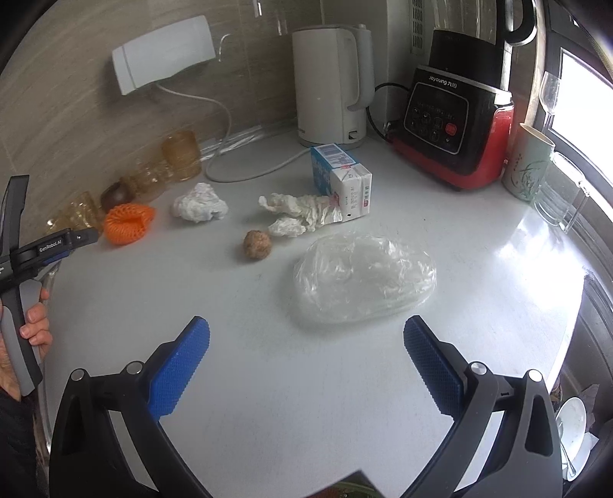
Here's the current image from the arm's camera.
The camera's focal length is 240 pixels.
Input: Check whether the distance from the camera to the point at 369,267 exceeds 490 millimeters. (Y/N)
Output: N
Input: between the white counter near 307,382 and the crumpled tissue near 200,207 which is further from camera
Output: crumpled tissue
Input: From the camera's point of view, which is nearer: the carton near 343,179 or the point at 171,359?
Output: point at 171,359
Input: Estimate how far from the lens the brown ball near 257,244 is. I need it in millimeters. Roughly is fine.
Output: 263
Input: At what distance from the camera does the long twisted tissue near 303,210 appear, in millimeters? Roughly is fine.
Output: 288
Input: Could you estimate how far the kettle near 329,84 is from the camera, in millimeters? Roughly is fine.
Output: 336
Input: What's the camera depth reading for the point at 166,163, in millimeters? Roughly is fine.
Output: 393
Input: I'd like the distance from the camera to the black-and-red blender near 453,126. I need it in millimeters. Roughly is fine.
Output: 276
